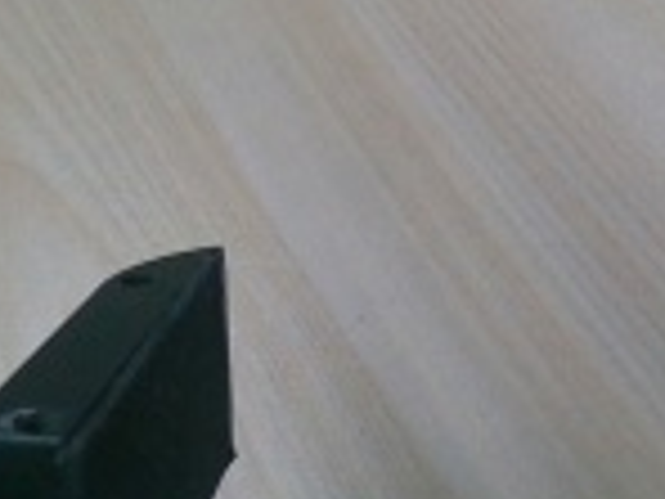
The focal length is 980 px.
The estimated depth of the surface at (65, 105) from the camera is 18.8 centimetres.
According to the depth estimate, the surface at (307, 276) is 16.0 centimetres from the camera.
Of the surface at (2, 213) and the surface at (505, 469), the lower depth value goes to the surface at (505, 469).
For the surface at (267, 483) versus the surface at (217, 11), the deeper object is the surface at (217, 11).
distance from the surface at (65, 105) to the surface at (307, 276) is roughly 6.1 centimetres
